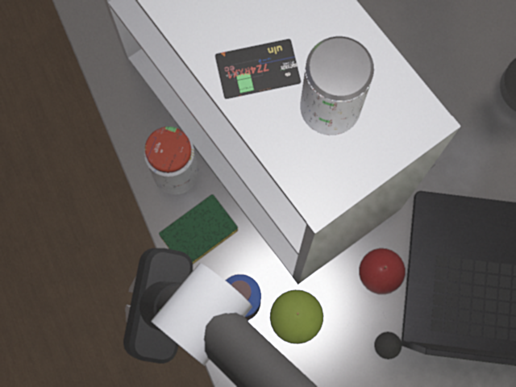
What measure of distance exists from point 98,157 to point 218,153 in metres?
1.06

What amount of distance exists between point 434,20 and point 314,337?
1.775ft

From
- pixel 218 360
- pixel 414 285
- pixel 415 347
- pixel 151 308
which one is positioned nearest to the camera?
pixel 218 360

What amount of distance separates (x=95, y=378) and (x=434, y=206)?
46.69 inches

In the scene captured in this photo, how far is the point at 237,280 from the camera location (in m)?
1.26

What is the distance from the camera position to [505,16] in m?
1.48

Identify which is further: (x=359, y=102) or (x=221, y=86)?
(x=221, y=86)

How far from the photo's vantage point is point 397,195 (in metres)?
1.19

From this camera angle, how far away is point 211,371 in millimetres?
1353

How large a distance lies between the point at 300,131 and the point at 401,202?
1.197 feet

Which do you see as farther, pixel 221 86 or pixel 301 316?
pixel 301 316

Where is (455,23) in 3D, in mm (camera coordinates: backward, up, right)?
(-1477, 269, 312)

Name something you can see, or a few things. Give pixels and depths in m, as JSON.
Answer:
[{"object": "sponge", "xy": [200, 229], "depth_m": 1.376}, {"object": "can", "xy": [335, 85], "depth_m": 0.882}]

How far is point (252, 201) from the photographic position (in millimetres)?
1396

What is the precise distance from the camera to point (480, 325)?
135.7 cm

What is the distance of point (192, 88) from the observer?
48.13 inches

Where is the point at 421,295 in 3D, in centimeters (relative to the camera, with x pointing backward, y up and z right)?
(-136.7, -14.9, 23.9)

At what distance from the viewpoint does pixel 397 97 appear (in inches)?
39.65
